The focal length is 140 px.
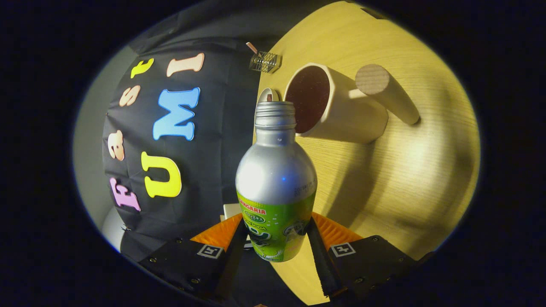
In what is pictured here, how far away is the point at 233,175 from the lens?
2.489 feet

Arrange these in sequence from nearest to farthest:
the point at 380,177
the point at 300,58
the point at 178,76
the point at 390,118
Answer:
the point at 390,118 < the point at 380,177 < the point at 300,58 < the point at 178,76

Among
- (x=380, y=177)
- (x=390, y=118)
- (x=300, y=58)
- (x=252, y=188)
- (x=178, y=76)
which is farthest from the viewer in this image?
(x=178, y=76)

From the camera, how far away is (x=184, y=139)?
63.3 cm

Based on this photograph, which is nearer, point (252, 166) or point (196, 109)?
point (252, 166)

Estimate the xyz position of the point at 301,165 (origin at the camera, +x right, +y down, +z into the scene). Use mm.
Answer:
(16, 5, 92)

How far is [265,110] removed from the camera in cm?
8.5

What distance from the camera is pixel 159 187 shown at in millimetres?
609

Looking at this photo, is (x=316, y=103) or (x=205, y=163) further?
(x=205, y=163)

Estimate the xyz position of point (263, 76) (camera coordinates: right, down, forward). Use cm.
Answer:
(-6.2, -43.2, 53.4)

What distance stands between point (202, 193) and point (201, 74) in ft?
2.652

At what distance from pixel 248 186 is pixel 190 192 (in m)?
0.797

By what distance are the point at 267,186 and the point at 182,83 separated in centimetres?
89.6

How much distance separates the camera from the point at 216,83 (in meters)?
0.629

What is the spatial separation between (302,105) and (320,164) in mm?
149

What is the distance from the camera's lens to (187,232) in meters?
0.692

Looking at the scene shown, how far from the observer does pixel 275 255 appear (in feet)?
0.388

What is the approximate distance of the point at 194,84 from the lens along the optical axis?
585mm

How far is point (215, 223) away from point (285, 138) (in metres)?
0.932

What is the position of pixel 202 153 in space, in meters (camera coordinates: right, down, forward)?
(-0.407, -0.034, 0.683)

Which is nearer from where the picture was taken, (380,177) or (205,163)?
(380,177)

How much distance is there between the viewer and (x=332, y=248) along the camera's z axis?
0.221 feet

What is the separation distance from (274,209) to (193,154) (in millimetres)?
738
